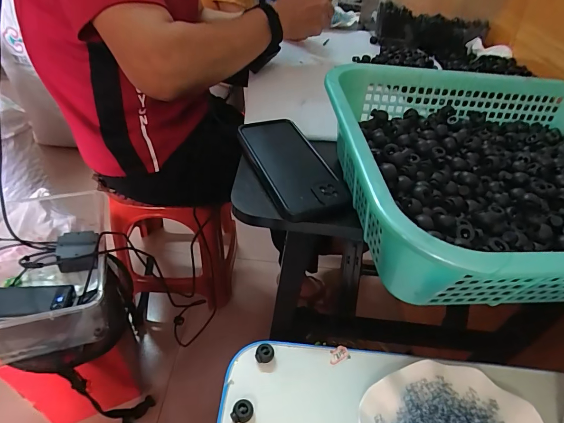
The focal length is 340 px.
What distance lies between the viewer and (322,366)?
34.6 cm

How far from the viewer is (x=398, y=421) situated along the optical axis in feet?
0.985

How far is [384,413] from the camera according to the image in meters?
0.302

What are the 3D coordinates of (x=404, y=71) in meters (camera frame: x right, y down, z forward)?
(0.148, -0.169, 0.415)

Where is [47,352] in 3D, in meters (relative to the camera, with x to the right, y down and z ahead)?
(-0.428, 0.257, 0.628)

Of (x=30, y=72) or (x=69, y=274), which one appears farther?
(x=30, y=72)

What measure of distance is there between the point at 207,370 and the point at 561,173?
2.952ft

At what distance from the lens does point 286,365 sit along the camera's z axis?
344mm

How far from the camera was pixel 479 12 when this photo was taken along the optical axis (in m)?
0.921

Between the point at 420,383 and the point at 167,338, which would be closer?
the point at 420,383

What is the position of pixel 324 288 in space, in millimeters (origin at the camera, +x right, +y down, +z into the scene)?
(146, 263, 1179)

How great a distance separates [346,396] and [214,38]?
465mm

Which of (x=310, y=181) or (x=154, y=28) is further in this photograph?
(x=154, y=28)

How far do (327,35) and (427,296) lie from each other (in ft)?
2.312

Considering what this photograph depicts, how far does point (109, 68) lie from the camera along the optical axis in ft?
1.909

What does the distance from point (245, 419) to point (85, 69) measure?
0.592 m

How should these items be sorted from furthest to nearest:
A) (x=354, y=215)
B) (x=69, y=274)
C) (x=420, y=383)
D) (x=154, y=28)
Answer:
(x=69, y=274)
(x=154, y=28)
(x=354, y=215)
(x=420, y=383)

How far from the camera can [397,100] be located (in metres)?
0.432

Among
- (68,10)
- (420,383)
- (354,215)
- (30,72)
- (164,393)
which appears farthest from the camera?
(30,72)

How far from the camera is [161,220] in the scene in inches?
52.98

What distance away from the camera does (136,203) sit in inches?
32.31

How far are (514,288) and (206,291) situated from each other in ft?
2.921

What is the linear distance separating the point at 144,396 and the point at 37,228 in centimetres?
61.8
